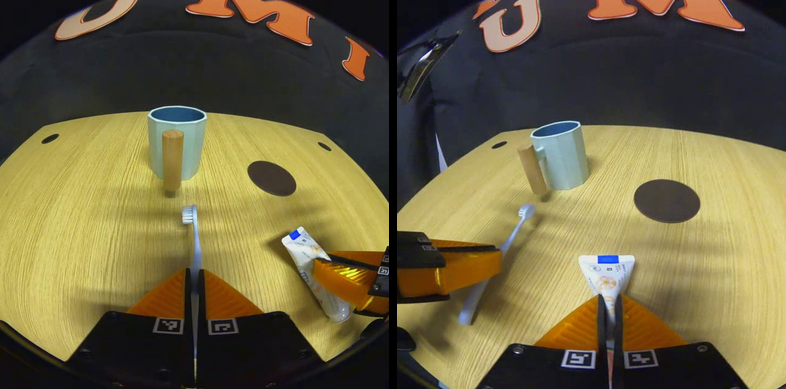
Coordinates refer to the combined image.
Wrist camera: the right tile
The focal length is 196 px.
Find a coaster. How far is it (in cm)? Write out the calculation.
Pixel: (667, 200)
Edges: (633, 197), (700, 205)
Apparent size = √((700 − 633)² + (205 − 197)²) = 67 px
Real size ≈ 8.7 cm
Depth = focal length × real size ÷ apparent size = 196 × 8.7 ÷ 67 = 25.5 cm
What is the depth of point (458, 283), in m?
0.108
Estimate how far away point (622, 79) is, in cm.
36.7
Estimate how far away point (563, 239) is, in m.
0.209
